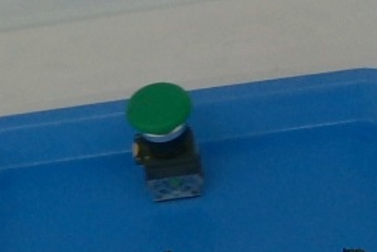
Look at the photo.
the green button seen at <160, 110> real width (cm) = 4
